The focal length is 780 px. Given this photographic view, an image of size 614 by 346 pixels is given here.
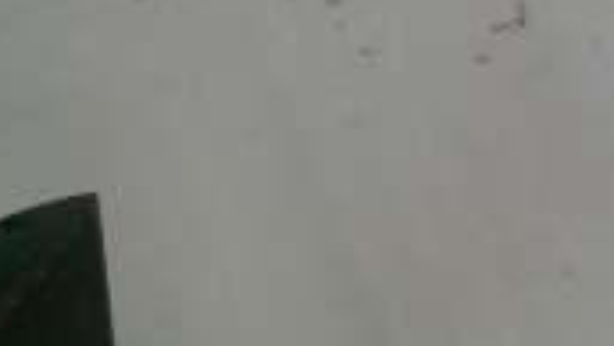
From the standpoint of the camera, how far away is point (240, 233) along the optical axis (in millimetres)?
270

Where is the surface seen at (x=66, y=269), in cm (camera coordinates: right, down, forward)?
(-2.6, 1.1, 8.7)

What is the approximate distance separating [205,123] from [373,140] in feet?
0.19

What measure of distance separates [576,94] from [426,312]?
0.09 m

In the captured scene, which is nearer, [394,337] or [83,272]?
[83,272]

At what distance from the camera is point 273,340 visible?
263mm

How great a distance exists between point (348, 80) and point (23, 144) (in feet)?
0.38

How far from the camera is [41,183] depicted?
276 millimetres

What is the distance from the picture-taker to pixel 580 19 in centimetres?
27.6

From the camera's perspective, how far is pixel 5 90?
0.28 metres

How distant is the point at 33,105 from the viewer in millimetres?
280

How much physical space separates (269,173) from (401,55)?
0.207 ft

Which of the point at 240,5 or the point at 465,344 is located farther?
the point at 240,5

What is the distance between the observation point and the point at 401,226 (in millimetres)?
267

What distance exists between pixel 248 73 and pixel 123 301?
0.295 ft

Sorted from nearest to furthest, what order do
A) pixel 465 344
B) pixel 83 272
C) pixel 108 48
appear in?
pixel 83 272
pixel 465 344
pixel 108 48

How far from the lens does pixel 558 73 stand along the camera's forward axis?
0.27m

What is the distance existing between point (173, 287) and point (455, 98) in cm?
11.8

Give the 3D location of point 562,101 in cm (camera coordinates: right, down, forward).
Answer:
(9.2, -2.6, 27.2)

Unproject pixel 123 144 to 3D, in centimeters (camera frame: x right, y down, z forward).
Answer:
(-6.3, -1.0, 27.6)

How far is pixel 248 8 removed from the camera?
0.28m

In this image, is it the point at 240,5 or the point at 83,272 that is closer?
the point at 83,272

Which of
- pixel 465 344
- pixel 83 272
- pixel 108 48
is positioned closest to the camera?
pixel 83 272
